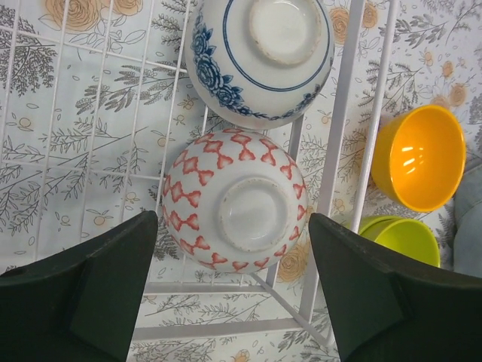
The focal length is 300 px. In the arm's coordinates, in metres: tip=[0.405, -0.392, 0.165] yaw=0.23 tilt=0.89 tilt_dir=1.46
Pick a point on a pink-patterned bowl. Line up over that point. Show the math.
Pink-patterned bowl: at (235, 196)
Going straight down, the gripper lands at: (208, 208)
Error right in the picture ≈ 0.015 m
Error up in the picture ≈ 0.009 m
Picture right, in the arm's axes = (cos(yaw), sin(yaw)) = (cos(0.23), sin(0.23)) = (0.974, 0.228)
Picture up, in the arm's axes = (-sin(yaw), cos(yaw)) = (-0.228, 0.974)
Move = error right * picture right + error up * picture up = 0.015 * (0.974, 0.228) + 0.009 * (-0.228, 0.974) = (0.013, 0.012) m
Goal = tip + move = (0.405, -0.392) + (0.013, 0.012) = (0.418, -0.380) m
Distance to move = sqrt(0.013^2 + 0.012^2) = 0.018 m
Lined up before moving (within 0.02 m)? 0.018 < 0.02, so yes
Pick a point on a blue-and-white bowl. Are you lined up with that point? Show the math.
Blue-and-white bowl: at (260, 54)
Going straight down, the gripper lands at: (208, 208)
Error right in the picture ≈ 0.031 m
Error up in the picture ≈ 0.097 m
Picture right, in the arm's axes = (cos(yaw), sin(yaw)) = (cos(0.23), sin(0.23)) = (0.974, 0.228)
Picture up, in the arm's axes = (-sin(yaw), cos(yaw)) = (-0.228, 0.974)
Move = error right * picture right + error up * picture up = 0.031 * (0.974, 0.228) + 0.097 * (-0.228, 0.974) = (0.008, 0.102) m
Goal = tip + move = (0.405, -0.392) + (0.008, 0.102) = (0.413, -0.290) m
Distance to move = sqrt(0.008^2 + 0.102^2) = 0.102 m
Lined up (within 0.02 m)? 0.102 >= 0.02, so no
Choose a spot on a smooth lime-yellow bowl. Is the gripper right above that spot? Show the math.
Smooth lime-yellow bowl: at (407, 237)
Going straight down, the gripper lands at: (208, 208)
Error right in the picture ≈ 0.231 m
Error up in the picture ≈ -0.046 m
Picture right, in the arm's axes = (cos(yaw), sin(yaw)) = (cos(0.23), sin(0.23)) = (0.974, 0.228)
Picture up, in the arm's axes = (-sin(yaw), cos(yaw)) = (-0.228, 0.974)
Move = error right * picture right + error up * picture up = 0.231 * (0.974, 0.228) + (-0.046) * (-0.228, 0.974) = (0.235, 0.008) m
Goal = tip + move = (0.405, -0.392) + (0.235, 0.008) = (0.640, -0.384) m
Distance to move = sqrt(0.235^2 + 0.008^2) = 0.235 m
Lined up (within 0.02 m)? 0.235 >= 0.02, so no
